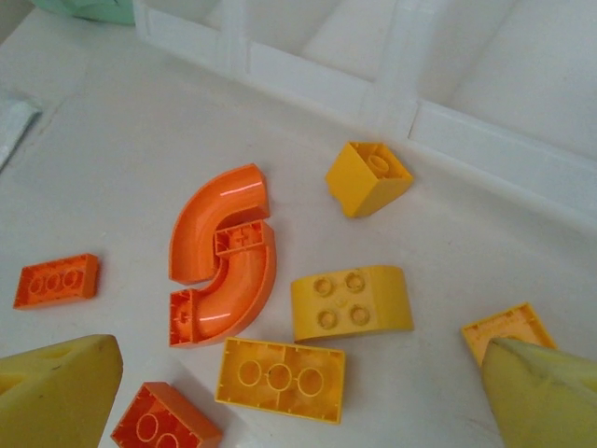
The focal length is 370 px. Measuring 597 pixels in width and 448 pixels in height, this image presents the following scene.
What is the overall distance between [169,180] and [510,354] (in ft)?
0.83

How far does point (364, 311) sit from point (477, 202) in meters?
0.09

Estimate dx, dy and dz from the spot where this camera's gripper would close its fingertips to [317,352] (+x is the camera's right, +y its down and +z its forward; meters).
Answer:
(0.009, 0.029, 0.085)

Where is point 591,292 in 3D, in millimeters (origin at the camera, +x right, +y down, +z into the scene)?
(135, 31, 167)

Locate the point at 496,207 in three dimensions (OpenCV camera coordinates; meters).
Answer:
(0.107, -0.009, 0.194)

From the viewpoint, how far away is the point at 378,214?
0.703 ft

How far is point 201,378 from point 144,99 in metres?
0.24

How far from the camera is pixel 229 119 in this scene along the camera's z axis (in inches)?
11.09

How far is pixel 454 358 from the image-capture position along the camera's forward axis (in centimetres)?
17.4

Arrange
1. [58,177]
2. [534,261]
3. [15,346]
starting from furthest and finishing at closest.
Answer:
[58,177]
[15,346]
[534,261]

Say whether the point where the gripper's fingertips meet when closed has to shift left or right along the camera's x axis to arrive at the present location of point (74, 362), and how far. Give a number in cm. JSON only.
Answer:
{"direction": "left", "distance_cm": 4.9}

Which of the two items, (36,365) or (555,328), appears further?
(555,328)

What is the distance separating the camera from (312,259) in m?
0.22

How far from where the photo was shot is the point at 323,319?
183 mm

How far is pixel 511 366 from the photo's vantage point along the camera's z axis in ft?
0.27

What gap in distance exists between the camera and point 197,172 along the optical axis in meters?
0.27

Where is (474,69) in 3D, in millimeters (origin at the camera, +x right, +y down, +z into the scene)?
(111, -96, 227)

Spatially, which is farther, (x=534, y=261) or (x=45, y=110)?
(x=45, y=110)

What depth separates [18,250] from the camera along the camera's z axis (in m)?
0.31

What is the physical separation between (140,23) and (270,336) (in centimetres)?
27.2

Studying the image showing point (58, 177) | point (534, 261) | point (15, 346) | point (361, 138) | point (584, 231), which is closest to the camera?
point (584, 231)

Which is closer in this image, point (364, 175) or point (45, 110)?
point (364, 175)

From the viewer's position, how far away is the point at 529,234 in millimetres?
184

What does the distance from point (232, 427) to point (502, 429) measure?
0.15m

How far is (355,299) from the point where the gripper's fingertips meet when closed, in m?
0.09

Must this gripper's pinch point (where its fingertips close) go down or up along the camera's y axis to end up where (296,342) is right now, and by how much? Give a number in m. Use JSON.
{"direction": "down", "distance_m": 0.029}

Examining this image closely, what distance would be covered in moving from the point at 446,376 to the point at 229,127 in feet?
0.71
